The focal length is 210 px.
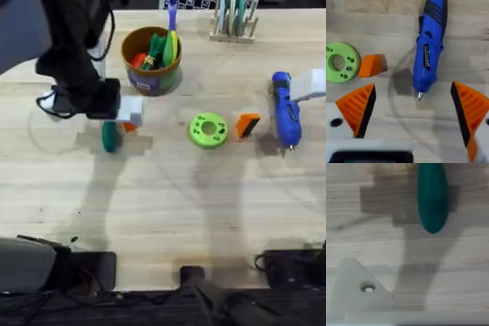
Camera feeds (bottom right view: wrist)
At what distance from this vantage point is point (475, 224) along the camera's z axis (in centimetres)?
27.0

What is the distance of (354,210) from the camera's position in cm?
25.1

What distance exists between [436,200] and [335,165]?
0.118 meters

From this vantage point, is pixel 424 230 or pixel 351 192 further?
pixel 424 230

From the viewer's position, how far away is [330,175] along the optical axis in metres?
0.230

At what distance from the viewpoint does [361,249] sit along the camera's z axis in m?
0.279

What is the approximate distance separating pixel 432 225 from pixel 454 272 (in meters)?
0.105

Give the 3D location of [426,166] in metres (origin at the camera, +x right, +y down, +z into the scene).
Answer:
(0.019, -0.078, 0.208)

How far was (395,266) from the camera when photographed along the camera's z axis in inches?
11.68

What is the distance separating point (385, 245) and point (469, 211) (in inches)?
4.52

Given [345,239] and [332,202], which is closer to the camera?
[332,202]

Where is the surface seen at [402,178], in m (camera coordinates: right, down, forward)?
(-0.005, -0.075, 0.237)

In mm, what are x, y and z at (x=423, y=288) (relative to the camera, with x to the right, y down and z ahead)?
(24, 68, 322)

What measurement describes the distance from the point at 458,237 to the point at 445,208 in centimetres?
6.6

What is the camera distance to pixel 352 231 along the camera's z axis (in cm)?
26.5

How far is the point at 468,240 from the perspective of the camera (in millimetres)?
282

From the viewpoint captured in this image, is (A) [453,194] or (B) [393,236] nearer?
(A) [453,194]

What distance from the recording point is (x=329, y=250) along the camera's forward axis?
27.8 cm

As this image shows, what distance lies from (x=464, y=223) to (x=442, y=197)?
0.222 ft

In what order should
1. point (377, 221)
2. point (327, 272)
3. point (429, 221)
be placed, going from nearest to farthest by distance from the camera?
point (429, 221) → point (377, 221) → point (327, 272)

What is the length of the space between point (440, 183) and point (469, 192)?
5.5cm

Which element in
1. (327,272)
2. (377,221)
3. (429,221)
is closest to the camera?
(429,221)

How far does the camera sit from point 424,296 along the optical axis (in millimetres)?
330
